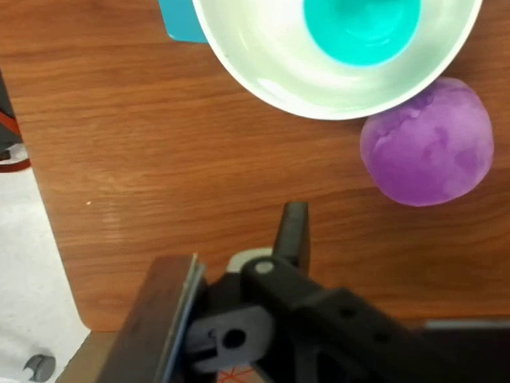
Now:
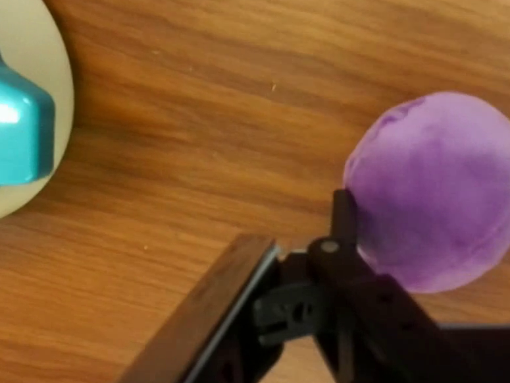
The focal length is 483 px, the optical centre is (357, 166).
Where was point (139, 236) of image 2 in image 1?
out of view
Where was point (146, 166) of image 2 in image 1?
out of view
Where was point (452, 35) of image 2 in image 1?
out of view
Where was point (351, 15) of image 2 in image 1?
out of view
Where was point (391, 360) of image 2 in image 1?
on the gripper
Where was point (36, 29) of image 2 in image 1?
out of view
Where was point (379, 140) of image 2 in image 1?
moved
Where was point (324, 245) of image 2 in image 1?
on the gripper
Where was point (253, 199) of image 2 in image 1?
out of view
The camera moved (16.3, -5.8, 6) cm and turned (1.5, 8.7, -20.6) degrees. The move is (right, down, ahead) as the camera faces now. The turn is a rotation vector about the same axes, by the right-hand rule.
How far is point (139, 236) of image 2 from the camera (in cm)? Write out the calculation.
Match in image 1: out of view, so can't triangulate
Depth ≈ 21.0 cm
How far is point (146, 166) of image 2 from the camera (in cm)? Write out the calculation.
Match in image 1: out of view, so can't triangulate
Depth ≈ 20.2 cm
